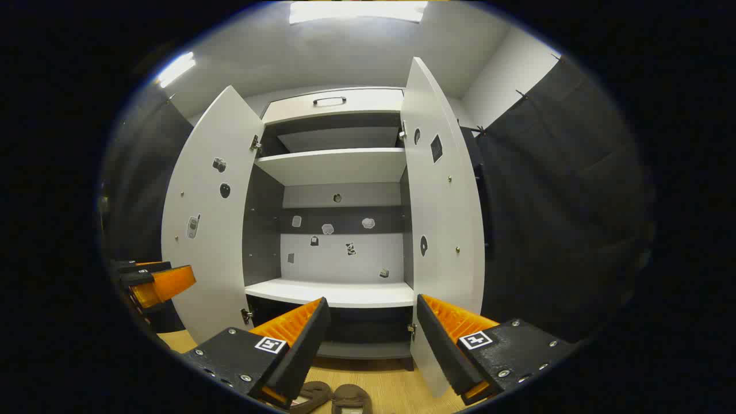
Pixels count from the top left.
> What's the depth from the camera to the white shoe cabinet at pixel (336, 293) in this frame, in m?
0.453 meters
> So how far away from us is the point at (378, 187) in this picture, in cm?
71.8 centimeters
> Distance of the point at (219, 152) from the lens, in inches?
11.6 inches
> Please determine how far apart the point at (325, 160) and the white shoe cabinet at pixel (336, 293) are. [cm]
42.9 centimeters
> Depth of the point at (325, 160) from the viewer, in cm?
50.6 centimeters
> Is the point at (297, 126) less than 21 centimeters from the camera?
No
